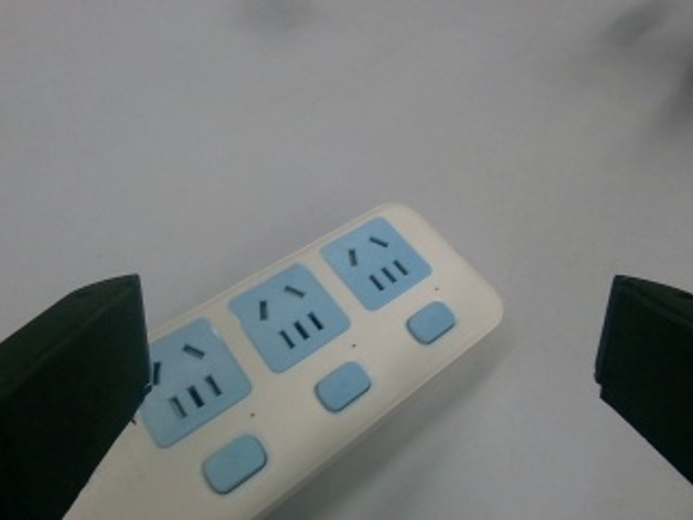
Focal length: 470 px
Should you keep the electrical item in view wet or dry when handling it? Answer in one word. Dry
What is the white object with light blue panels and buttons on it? A power strip
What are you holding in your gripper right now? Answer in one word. Nothing
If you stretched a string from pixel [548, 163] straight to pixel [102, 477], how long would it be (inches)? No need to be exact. about 11 inches
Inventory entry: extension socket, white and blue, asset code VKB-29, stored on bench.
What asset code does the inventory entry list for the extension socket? The extension socket's asset code is VKB-29.
